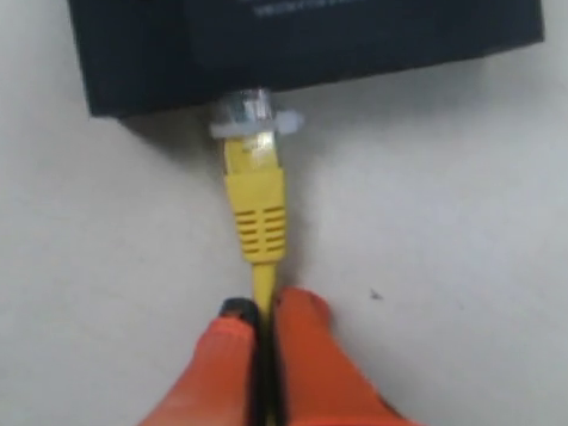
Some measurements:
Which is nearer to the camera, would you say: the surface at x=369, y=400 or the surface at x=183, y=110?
the surface at x=369, y=400
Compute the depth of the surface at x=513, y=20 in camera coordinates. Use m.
0.107 meters
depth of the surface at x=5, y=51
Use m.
0.122 meters
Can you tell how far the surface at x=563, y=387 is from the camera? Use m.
0.142 meters
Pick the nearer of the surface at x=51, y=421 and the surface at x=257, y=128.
the surface at x=257, y=128
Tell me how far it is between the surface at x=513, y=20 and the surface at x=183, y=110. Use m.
0.068 meters
